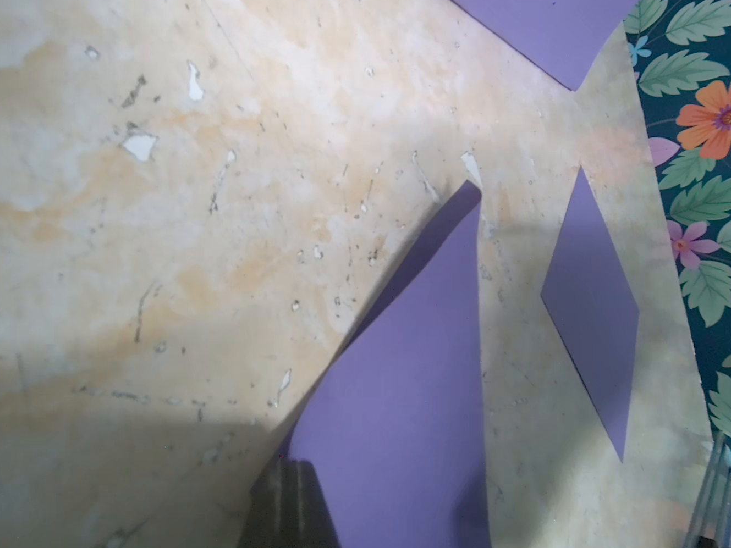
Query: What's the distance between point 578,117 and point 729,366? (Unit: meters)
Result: My estimate is 0.449 meters.
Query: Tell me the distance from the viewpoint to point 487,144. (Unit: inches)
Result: Close to 8.1 inches.
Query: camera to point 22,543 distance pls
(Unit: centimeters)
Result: That's 5.5 centimeters.
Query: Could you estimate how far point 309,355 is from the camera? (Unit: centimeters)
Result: Point 309,355 sits about 10.4 centimeters away.
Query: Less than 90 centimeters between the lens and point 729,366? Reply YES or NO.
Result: YES
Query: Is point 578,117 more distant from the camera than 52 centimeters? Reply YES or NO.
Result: NO
